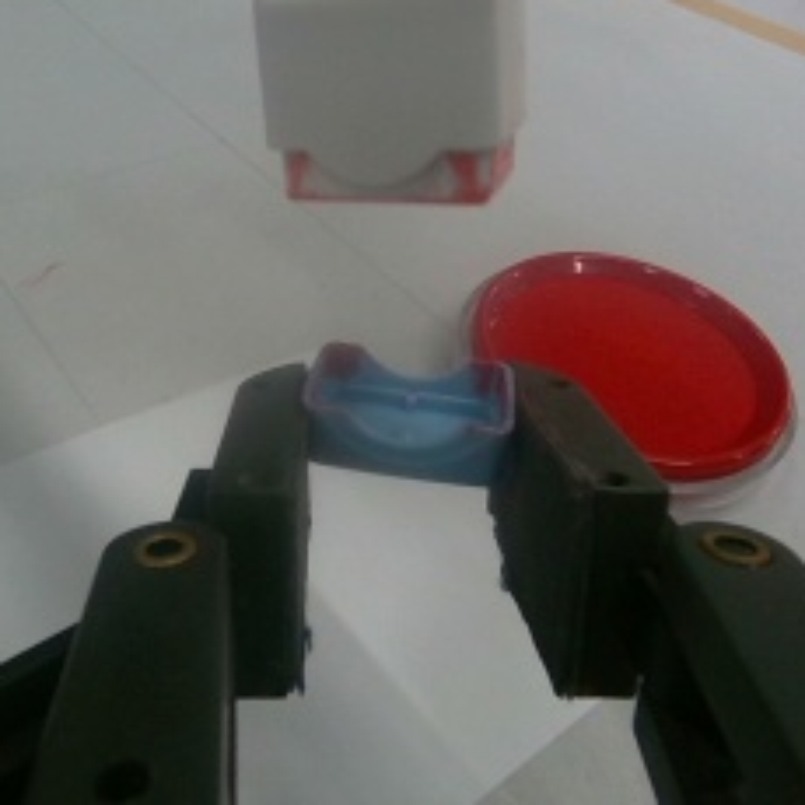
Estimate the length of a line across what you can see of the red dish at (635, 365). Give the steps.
True size ≈ 7.6 cm
Edges: (507, 268), (781, 451)
Size in the image = √((781 − 507)² + (451 − 268)²) = 329 px
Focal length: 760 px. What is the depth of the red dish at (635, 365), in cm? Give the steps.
Distance from the camera = focal length × true size / size in the image = 760 × 7.6 / 329 = 17.6 cm
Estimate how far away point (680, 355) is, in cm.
18.3
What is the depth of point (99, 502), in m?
0.157
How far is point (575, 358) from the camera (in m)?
0.180
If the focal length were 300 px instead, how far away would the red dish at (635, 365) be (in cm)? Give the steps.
Distance from the camera = focal length × true size / size in the image = 300 × 7.6 / 329 = 6.9 cm
